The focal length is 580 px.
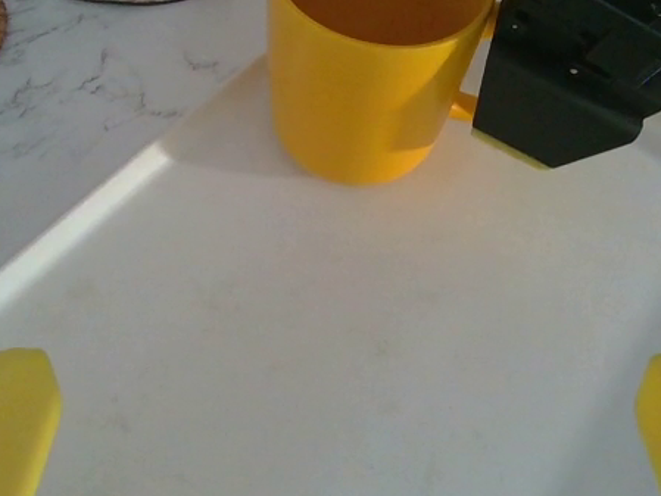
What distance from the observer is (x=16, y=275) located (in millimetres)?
238

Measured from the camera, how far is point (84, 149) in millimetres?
269

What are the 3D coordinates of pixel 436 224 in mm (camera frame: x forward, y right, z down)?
(264, 49, -11)

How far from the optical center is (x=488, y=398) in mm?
235

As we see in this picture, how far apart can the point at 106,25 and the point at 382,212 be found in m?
0.18

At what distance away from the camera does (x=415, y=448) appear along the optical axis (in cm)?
22.6

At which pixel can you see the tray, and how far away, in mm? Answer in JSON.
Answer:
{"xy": [358, 339], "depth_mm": 241}

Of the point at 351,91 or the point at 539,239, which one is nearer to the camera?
the point at 351,91

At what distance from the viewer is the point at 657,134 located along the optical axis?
0.964 feet

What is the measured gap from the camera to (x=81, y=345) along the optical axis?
23.1 cm

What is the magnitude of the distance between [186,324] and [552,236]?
0.553 ft

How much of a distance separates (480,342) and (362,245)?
65 mm

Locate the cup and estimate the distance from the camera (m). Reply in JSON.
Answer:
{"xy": [365, 44], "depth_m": 0.177}

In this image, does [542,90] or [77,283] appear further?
[77,283]

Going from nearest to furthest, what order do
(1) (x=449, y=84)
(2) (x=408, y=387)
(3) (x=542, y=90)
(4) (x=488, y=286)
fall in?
(3) (x=542, y=90) → (1) (x=449, y=84) → (2) (x=408, y=387) → (4) (x=488, y=286)

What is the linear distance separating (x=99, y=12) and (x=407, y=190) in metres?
0.19

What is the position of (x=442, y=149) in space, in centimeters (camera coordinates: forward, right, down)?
(28.1, 5.5, -4.9)

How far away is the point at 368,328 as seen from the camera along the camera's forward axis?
0.796 feet

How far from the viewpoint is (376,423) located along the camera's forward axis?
0.23 meters
